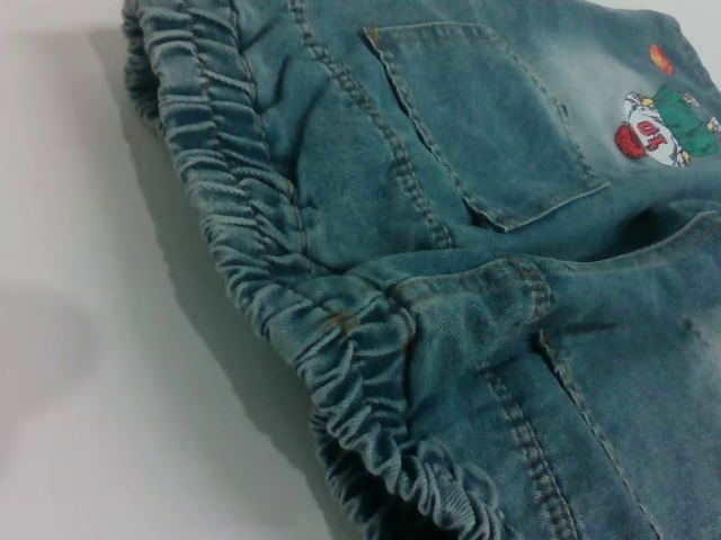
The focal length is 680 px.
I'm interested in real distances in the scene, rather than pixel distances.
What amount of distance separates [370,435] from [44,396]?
3.39 inches

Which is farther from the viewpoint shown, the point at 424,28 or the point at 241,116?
the point at 424,28

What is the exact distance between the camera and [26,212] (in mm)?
203

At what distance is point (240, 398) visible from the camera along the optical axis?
21.1 cm

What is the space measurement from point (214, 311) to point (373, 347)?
0.064 m

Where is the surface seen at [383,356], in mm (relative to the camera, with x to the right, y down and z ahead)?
(8, 22, 182)

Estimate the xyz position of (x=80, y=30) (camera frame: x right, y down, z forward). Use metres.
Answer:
(-0.097, -0.086, 0.247)

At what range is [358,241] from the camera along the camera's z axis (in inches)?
8.48

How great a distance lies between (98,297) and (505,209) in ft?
0.490

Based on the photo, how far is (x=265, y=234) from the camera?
0.191 metres

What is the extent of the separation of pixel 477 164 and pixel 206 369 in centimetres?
13.3

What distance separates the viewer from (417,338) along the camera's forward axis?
0.184 m

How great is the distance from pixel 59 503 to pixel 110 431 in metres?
0.022

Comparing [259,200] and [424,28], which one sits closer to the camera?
[259,200]

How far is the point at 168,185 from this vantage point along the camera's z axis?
0.764 feet

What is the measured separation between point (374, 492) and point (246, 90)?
12.5 cm

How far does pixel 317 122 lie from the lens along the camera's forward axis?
0.228 meters

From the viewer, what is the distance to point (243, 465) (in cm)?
20.2

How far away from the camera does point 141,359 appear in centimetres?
20.0

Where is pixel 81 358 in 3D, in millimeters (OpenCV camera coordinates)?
(-75, 24, 192)

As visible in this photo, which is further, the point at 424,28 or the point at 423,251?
the point at 424,28
